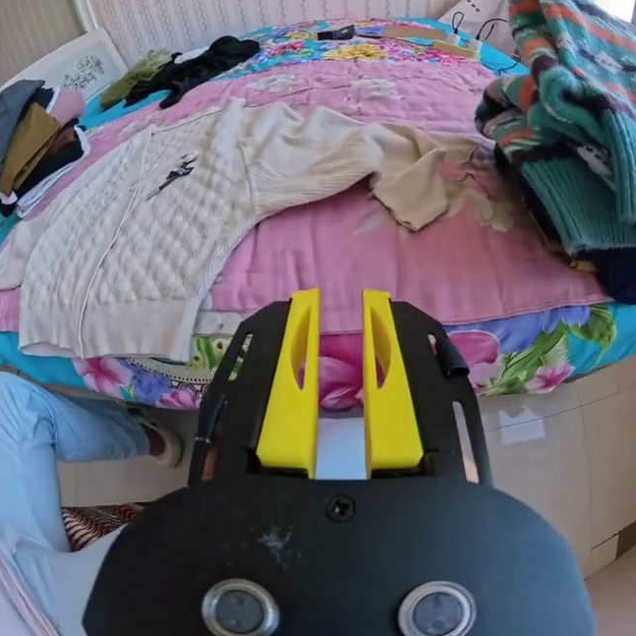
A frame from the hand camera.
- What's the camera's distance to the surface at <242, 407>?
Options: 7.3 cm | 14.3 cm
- 7.3 cm
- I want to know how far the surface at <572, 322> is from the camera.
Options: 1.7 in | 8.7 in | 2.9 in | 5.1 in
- 8.7 in
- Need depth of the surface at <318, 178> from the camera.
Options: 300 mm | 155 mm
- 300 mm
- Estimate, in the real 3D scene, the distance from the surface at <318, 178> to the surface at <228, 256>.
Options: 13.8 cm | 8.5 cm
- 13.8 cm
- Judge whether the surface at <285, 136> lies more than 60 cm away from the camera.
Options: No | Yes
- No
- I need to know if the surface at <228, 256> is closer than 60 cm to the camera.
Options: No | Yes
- Yes
